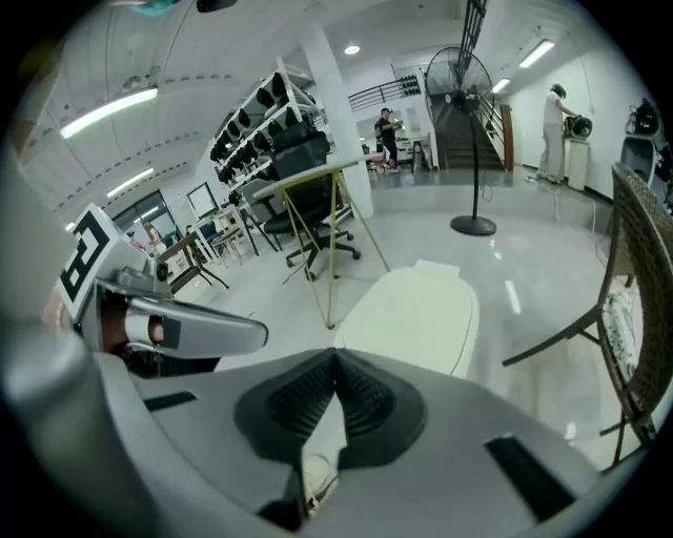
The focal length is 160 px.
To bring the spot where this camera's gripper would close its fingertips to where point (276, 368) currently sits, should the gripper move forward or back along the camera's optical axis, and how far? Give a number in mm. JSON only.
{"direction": "back", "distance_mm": 28}

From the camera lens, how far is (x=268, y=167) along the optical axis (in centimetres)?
159.4

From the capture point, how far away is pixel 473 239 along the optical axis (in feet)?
3.342

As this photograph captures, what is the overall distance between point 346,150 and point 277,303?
1740 mm

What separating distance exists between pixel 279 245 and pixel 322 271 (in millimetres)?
890

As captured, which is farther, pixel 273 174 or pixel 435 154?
pixel 435 154

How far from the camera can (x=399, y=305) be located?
283 millimetres

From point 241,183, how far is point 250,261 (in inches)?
49.38

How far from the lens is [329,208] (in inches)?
37.35

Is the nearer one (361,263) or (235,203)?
(361,263)

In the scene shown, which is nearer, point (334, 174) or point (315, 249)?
point (334, 174)

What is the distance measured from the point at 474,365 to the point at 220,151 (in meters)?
3.481

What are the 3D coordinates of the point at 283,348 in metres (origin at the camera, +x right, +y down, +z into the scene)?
(-0.278, 0.392, 0.753)

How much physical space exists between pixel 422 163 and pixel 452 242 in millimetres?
2910

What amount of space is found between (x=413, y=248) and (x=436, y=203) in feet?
2.947

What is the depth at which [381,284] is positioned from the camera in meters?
0.339

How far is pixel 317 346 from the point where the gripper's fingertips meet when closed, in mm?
690

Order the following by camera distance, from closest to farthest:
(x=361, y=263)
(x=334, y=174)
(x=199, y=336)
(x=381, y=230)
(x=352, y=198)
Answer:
(x=199, y=336) < (x=334, y=174) < (x=361, y=263) < (x=381, y=230) < (x=352, y=198)

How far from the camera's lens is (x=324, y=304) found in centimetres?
94.2

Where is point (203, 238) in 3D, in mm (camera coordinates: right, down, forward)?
(-2117, -545, 2059)

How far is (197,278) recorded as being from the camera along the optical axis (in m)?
2.079

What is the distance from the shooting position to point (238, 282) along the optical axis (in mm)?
1531

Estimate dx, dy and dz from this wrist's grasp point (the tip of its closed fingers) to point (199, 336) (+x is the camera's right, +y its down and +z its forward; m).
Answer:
(-0.088, -0.008, -0.021)

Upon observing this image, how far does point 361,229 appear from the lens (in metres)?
1.667

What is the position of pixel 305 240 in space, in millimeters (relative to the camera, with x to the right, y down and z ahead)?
(-355, -361, 1738)

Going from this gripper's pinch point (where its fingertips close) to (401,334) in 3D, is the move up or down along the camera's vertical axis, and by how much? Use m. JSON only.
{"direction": "down", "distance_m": 0.048}

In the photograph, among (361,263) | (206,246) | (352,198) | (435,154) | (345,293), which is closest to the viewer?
(345,293)
